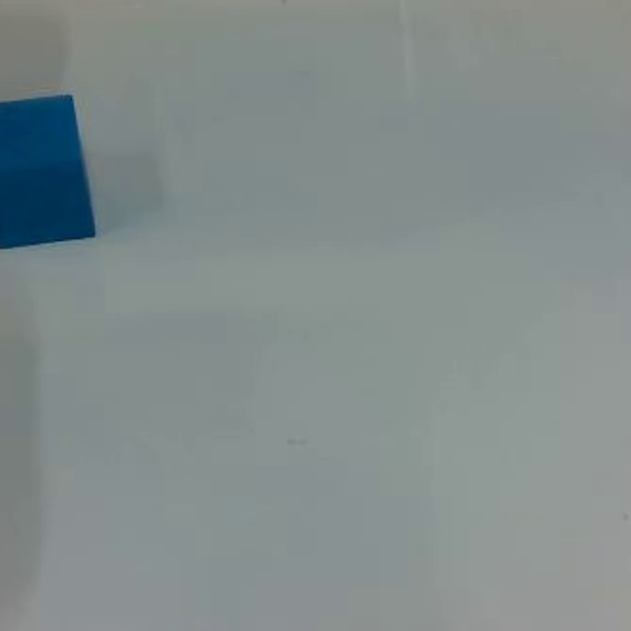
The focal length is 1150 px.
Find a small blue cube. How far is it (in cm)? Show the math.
Location: (35, 172)
Edge pixels: (21, 99), (40, 244)
Size in pixels = √((40 - 21)² + (244 - 99)²) = 146 px
Real size ≈ 6.8 cm
Depth = focal length · real size / size in pixels = 1150 · 6.8 / 146 = 53.6 cm
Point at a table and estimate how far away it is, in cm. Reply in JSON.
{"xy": [478, 339], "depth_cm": 52.1}
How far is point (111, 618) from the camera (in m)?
0.432
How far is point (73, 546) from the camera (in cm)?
45.3
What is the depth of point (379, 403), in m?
0.497
